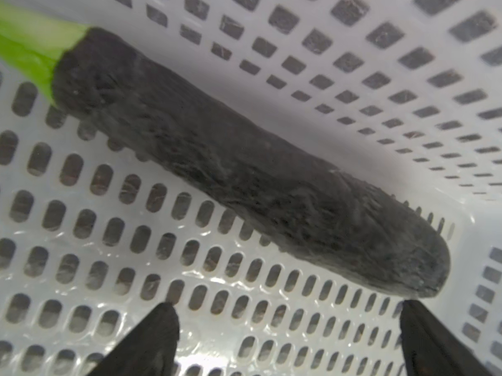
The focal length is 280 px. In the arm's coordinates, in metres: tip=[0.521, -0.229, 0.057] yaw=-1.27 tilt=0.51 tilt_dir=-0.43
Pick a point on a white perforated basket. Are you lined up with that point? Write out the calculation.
White perforated basket: at (454, 51)
Spot straight below the gripper: (256, 278)
Error right in the image ≈ 0.029 m
Error up in the image ≈ 0.076 m
Image right, in the arm's axes = (cos(yaw), sin(yaw)) = (cos(-1.27), sin(-1.27)) = (0.296, -0.955)
Image up, in the arm's axes = (-sin(yaw), cos(yaw)) = (0.955, 0.296)
Move = error right * image right + error up * image up = 0.029 * (0.296, -0.955) + 0.076 * (0.955, 0.296) = (0.081, -0.005) m
Target = tip + move = (0.521, -0.229) + (0.081, -0.005) = (0.602, -0.234) m
Distance to move = sqrt(0.081^2 + (-0.005)^2) = 0.081 m
Lined up (within 0.02 m)? 0.081 >= 0.02, so no
